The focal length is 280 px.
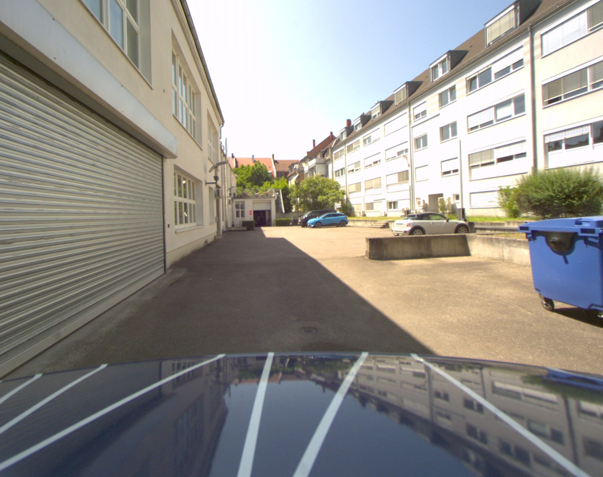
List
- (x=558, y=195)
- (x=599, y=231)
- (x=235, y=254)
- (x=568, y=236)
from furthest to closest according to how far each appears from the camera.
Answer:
(x=558, y=195)
(x=235, y=254)
(x=568, y=236)
(x=599, y=231)

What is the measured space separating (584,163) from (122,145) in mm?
22275

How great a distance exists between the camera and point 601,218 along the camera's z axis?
46.3 feet

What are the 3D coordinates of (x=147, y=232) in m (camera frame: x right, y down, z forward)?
(-3.61, -0.14, 6.09)

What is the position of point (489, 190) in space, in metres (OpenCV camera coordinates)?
(13.70, -3.67, 22.04)

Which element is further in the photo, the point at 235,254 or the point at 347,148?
the point at 347,148

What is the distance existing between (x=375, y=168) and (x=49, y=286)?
3685 cm

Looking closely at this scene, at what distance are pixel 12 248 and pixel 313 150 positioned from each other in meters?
63.2

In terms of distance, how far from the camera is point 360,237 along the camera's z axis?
1782 cm

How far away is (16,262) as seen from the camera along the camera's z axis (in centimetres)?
265

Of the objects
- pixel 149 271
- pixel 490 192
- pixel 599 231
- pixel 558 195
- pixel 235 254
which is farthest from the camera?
pixel 490 192

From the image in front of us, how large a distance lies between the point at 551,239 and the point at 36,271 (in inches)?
254

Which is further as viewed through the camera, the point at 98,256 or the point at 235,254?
the point at 235,254

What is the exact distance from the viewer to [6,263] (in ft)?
8.28

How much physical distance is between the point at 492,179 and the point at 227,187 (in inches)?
922

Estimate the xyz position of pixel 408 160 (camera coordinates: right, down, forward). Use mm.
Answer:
(11072, -8418, 30337)

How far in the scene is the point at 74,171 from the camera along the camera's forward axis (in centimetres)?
354

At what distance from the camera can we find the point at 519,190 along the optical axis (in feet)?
50.7

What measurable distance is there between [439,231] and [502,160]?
52.3 feet

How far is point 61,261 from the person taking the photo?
330 cm

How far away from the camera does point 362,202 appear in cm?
4056

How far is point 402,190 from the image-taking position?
104ft

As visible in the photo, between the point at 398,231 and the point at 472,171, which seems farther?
the point at 472,171
